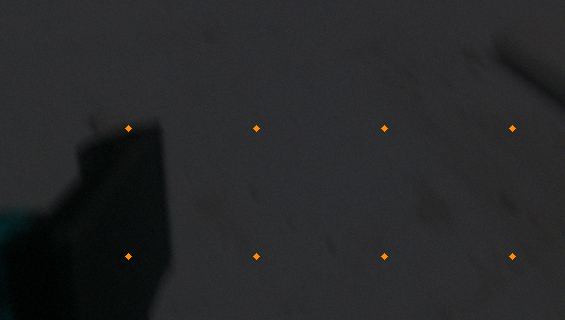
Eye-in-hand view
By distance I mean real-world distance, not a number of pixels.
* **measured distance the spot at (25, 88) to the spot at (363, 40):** 149 millimetres.
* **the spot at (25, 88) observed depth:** 228 millimetres.
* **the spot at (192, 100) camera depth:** 241 millimetres.
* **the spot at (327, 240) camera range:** 200 millimetres.
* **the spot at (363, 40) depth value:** 302 millimetres.
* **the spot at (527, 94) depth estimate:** 293 millimetres.
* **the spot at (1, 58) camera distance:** 238 millimetres.
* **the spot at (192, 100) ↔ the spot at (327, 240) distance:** 78 millimetres.
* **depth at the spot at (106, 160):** 92 millimetres.
